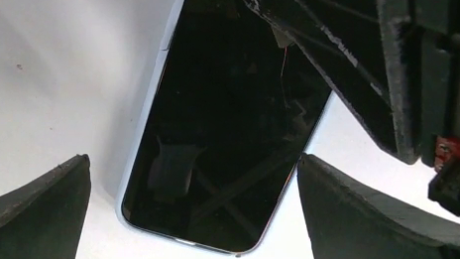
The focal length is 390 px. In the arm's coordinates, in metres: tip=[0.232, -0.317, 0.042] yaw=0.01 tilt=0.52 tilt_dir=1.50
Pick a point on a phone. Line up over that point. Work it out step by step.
Phone: pixel (240, 99)
Going straight down, the gripper lands at: (192, 142)
Error right in the image ≈ 0.019 m
Error up in the image ≈ 0.019 m
Image right, in the arm's axes = (cos(yaw), sin(yaw)) = (cos(0.01), sin(0.01)) = (1.000, 0.010)
Image up, in the arm's axes = (-sin(yaw), cos(yaw)) = (-0.010, 1.000)
Move = error right × image right + error up × image up = 0.019 × (1.000, 0.010) + 0.019 × (-0.010, 1.000) = (0.019, 0.019) m
Target = tip + move = (0.232, -0.317) + (0.019, 0.019) = (0.251, -0.298) m
Length of the move = √(0.019² + 0.019²) = 0.027 m
Lined up before the move (within 0.02 m)? 0.027 ≥ 0.02, so no
